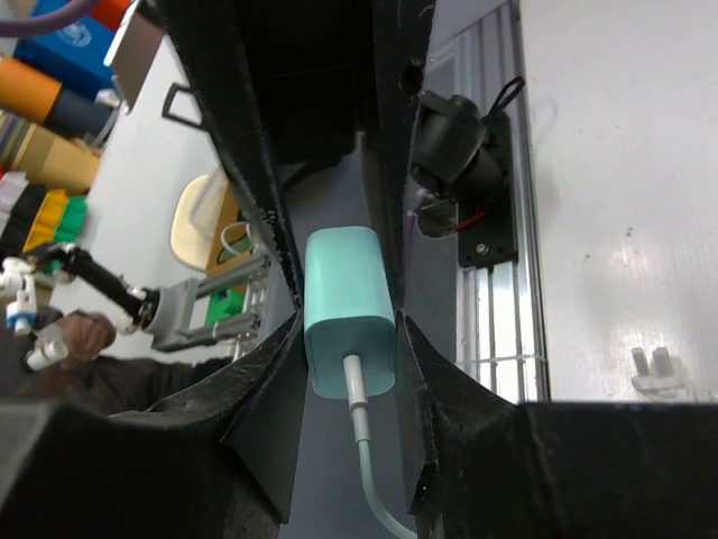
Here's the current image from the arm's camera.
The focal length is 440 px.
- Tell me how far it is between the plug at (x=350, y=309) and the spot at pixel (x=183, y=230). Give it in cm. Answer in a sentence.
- The Euclidean distance from the plug at (x=350, y=309) to the spot at pixel (x=183, y=230) measures 134.7 cm.
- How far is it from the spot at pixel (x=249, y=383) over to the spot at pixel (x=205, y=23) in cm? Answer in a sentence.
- The spot at pixel (x=205, y=23) lies at a distance from the spot at pixel (x=249, y=383) of about 9.3 cm.
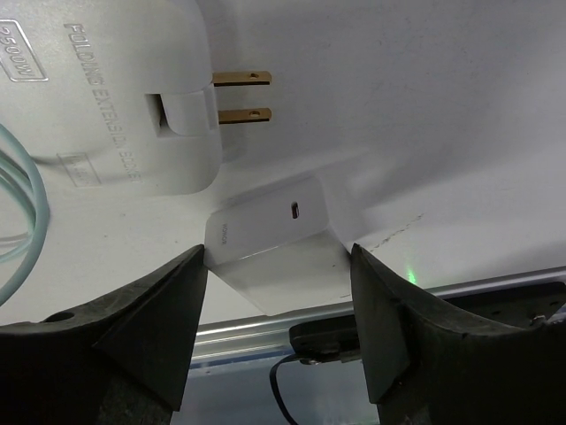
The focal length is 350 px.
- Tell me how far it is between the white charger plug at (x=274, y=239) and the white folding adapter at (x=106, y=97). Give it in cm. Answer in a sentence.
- The Euclidean distance from the white charger plug at (x=274, y=239) to the white folding adapter at (x=106, y=97) measures 7.2 cm.
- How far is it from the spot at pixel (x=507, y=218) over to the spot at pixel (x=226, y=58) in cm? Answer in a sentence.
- The spot at pixel (x=226, y=58) lies at a distance from the spot at pixel (x=507, y=218) of about 16.2 cm.
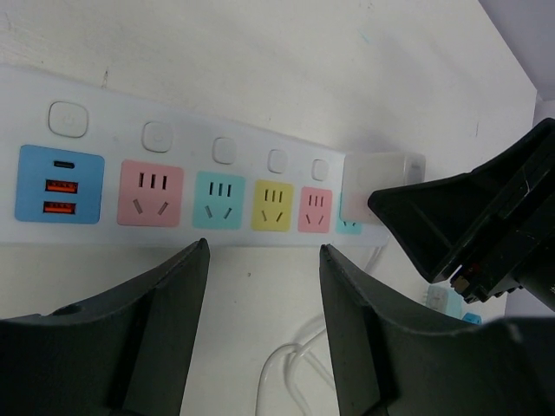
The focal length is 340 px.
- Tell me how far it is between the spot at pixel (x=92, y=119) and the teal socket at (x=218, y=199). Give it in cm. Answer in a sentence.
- The Euclidean distance from the spot at pixel (x=92, y=119) to the teal socket at (x=218, y=199) measures 7.9 cm.
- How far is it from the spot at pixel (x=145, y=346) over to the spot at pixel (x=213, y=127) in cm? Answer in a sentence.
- The spot at pixel (x=213, y=127) lies at a distance from the spot at pixel (x=145, y=346) of about 14.5 cm.
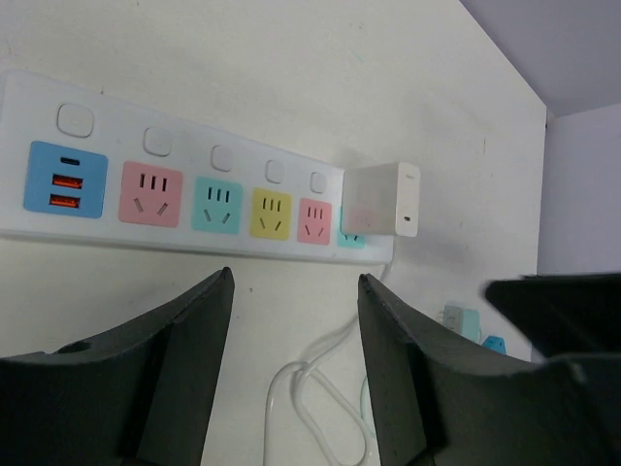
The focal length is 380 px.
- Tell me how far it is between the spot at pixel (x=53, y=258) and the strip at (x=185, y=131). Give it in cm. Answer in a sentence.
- The Euclidean distance from the spot at pixel (x=53, y=258) to the strip at (x=185, y=131) measures 10.3 cm.
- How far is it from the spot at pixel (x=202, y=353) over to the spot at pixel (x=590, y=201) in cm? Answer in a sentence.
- The spot at pixel (x=590, y=201) lies at a distance from the spot at pixel (x=202, y=353) of about 82.0 cm.
